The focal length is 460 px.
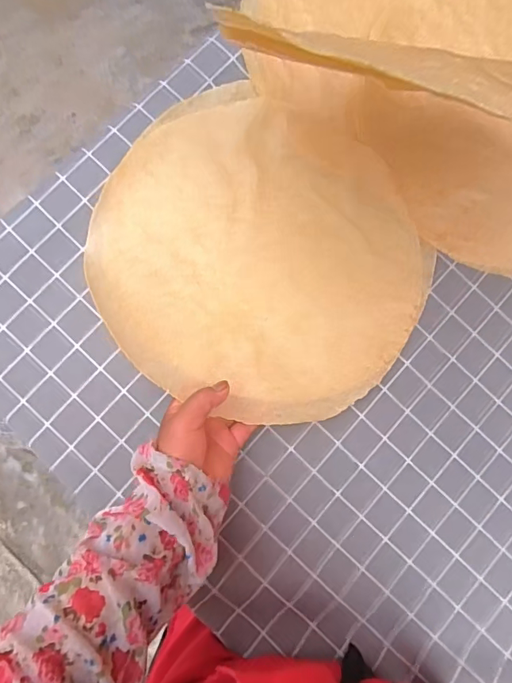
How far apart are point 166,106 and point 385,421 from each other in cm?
42.9

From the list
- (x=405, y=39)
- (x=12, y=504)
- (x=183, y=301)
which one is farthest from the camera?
(x=12, y=504)

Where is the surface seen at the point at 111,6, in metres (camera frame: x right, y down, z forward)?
(-0.406, -0.938, 1.287)

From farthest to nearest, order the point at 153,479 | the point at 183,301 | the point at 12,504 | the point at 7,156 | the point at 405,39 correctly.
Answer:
the point at 7,156 > the point at 12,504 > the point at 405,39 > the point at 183,301 > the point at 153,479

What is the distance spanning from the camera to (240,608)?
0.470m

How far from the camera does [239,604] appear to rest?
47.0 cm

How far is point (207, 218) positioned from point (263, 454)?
0.867 ft

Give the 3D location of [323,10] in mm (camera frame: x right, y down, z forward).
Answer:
(80, -391, 543)

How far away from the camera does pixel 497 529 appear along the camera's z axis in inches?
19.51

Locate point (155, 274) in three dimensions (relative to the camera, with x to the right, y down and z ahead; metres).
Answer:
(-0.108, -0.072, 0.492)

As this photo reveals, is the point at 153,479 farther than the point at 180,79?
No

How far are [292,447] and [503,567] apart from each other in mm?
260

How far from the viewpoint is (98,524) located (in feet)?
1.237

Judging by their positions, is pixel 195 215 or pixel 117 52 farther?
pixel 117 52

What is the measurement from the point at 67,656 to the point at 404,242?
0.483 meters

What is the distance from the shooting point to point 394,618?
47.6 cm

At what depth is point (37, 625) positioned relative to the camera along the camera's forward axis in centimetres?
30.9

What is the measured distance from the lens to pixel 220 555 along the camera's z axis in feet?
1.542

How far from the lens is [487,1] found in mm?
552

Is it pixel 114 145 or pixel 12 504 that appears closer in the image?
pixel 114 145

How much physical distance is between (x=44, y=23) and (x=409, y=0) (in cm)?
114.7

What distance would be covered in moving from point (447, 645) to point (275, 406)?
1.010ft

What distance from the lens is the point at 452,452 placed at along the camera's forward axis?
50.3 cm
